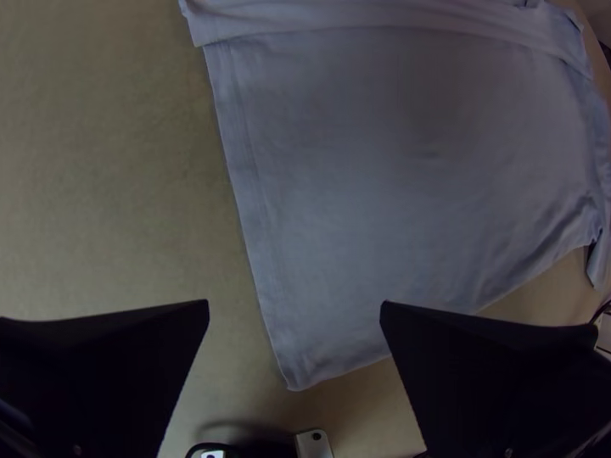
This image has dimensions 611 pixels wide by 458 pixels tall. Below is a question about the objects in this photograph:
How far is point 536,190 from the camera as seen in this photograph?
245mm

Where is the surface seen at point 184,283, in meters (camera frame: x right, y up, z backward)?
(-0.084, -0.038, -0.190)

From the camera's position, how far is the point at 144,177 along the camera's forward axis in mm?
181

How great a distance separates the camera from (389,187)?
212 millimetres

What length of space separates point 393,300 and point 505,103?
238mm

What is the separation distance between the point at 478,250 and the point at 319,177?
15.7 cm

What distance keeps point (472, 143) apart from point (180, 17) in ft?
0.901

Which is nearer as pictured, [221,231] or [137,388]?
[137,388]

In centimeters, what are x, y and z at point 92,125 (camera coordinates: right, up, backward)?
(-16.2, 8.1, -17.0)

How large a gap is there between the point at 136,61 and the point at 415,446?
0.443m

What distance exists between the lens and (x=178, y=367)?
0.079m

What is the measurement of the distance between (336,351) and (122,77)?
272 mm

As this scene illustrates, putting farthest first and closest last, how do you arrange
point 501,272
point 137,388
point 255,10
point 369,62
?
point 501,272 > point 369,62 > point 255,10 > point 137,388

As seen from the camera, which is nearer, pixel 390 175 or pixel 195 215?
pixel 195 215

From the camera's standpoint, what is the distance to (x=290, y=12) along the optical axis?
18.6 centimetres

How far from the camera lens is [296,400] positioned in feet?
0.678

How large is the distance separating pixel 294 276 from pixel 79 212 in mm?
170

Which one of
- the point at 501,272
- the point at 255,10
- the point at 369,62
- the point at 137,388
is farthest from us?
the point at 501,272

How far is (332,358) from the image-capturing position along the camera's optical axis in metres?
0.211

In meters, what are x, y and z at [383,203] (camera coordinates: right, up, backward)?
(0.057, 0.019, -0.212)

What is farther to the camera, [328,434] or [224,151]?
[328,434]

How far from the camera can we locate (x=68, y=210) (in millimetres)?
170

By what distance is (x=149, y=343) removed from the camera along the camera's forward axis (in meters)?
0.064
